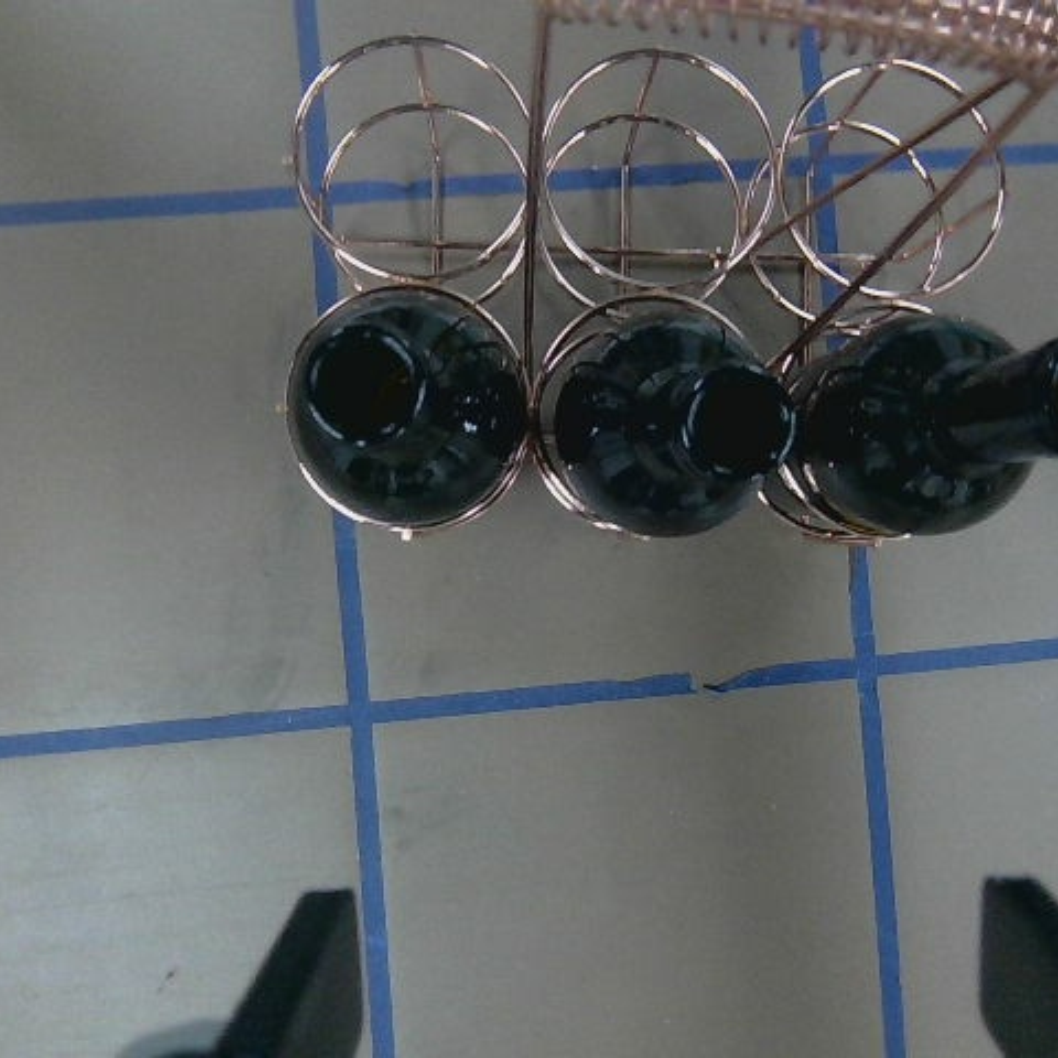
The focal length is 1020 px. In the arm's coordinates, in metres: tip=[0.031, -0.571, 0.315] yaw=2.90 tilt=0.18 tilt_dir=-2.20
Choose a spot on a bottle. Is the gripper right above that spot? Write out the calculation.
Bottle: at (926, 419)
Where the gripper would land: (570, 705)
Error right in the picture ≈ 0.098 m
Error up in the picture ≈ 0.099 m
Picture right, in the arm's axes = (cos(yaw), sin(yaw)) = (cos(2.90), sin(2.90)) = (-0.971, 0.239)
Picture up, in the arm's axes = (-sin(yaw), cos(yaw)) = (-0.239, -0.971)
Move = error right × picture right + error up × picture up = 0.098 × (-0.971, 0.239) + 0.099 × (-0.239, -0.971) = (-0.119, -0.073) m
Goal = tip + move = (0.031, -0.571) + (-0.119, -0.073) = (-0.088, -0.644) m
Distance to move = √((-0.119)² + (-0.073)²) = 0.140 m
Lined up (within 0.02 m)? 0.140 ≥ 0.02, so no
